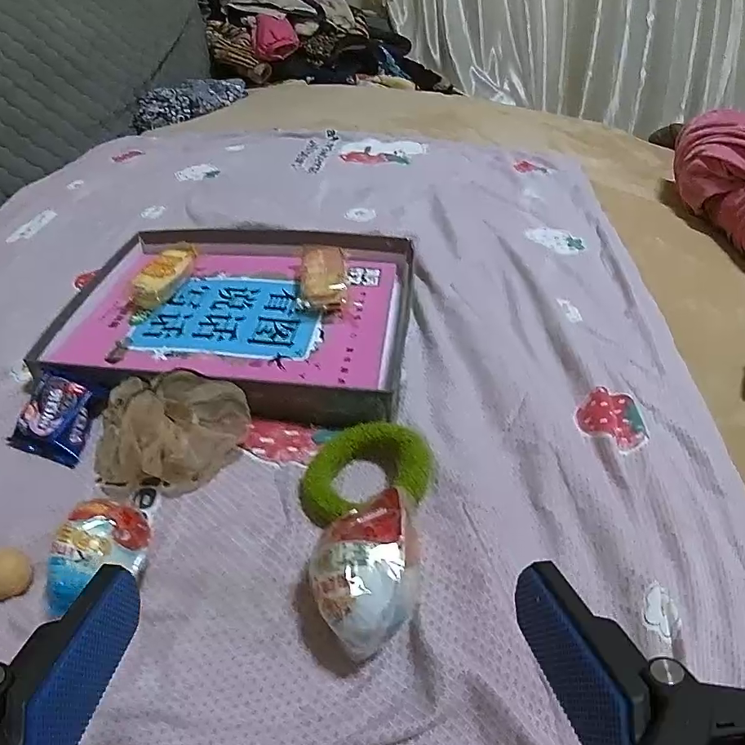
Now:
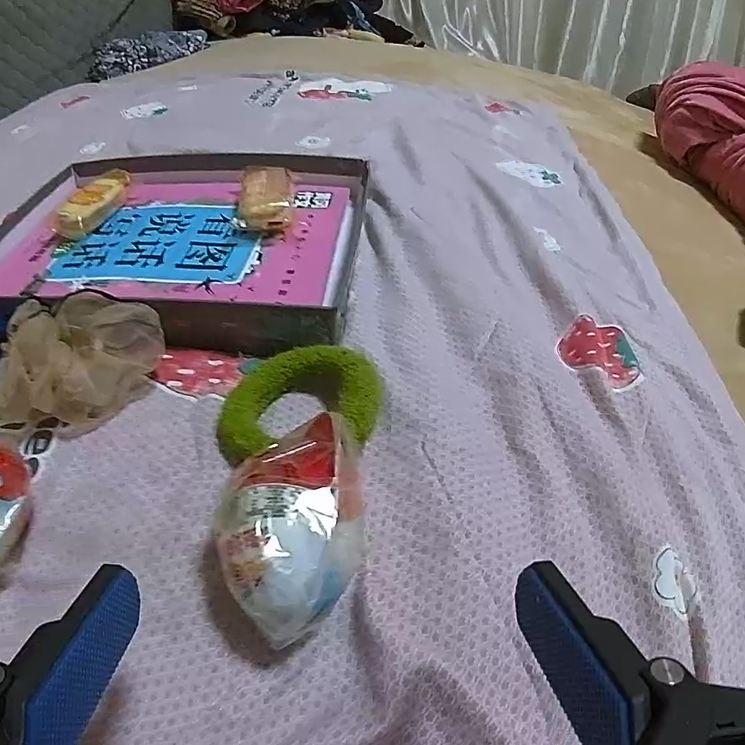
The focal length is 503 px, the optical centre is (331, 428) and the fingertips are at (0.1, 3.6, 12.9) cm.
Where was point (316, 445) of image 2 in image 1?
[387, 512]
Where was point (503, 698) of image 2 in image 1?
[522, 698]
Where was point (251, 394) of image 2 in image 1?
[327, 464]
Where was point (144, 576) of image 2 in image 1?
[247, 608]
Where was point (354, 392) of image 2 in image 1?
[410, 464]
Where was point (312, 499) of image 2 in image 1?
[385, 551]
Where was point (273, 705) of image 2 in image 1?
[351, 704]
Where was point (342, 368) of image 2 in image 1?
[399, 443]
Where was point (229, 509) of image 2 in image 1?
[323, 559]
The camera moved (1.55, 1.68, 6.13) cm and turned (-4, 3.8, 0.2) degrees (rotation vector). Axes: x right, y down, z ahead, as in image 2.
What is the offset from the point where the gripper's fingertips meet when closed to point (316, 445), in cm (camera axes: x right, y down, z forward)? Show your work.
In image 1: (387, 512)
Lens distortion: small
Corrected for the turn = (387, 512) rotated by (4, -3.8, -0.2) degrees = (353, 476)
Shift in x = 353 − 316 = 37 px
Pixels from centre = 353 − 331 = 22 px
Depth = (focal length × move right − pixels from centre × move ahead) ÷ shift = (503 × 1.55 − 22 × 6.13) ÷ 37 = (779.65 − 134.86) ÷ 37 = 644.79 ÷ 37 = 17.4 cm
Right of the camera = (x − centre x) × depth ÷ focal length = (316 − 331) × 17.4 ÷ 503 = -0.5 cm
Down from the camera = (y − centre y) × depth ÷ focal length = (445 − 428) × 17.4 ÷ 503 = 0.6 cm
From the fingertips = (right, down, depth) − fingertips = (-0.5, 0.6, 17.4) − (0.1, 3.6, 12.9) = (-0.6, -3.0, 4.5) cm
Would the fingertips close on that exact spot? no
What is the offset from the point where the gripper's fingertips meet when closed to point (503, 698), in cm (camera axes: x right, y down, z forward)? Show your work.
In image 1: (522, 698)
Lens distortion: too large to triangulate
Estimated depth ≈ 15.0 cm
Right of the camera ≈ 6.0 cm
Down from the camera ≈ 9.4 cm
From the fingertips = (right, down, depth) − fingertips = (6.0, 9.4, 15.0) − (0.1, 3.6, 12.9) = (5.9, 5.8, 2.1) cm
Would the fingertips close on that exact spot? no
